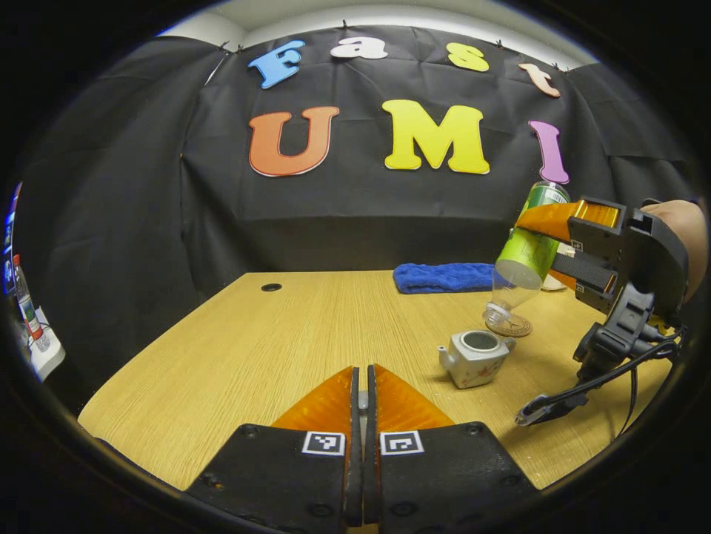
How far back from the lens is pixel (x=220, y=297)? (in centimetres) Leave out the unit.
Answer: 50.4
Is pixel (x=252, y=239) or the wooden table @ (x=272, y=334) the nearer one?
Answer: wooden table @ (x=272, y=334)
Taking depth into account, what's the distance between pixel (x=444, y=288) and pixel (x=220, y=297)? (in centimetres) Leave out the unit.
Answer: 53.7
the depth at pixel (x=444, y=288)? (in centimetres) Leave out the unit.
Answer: 52.2
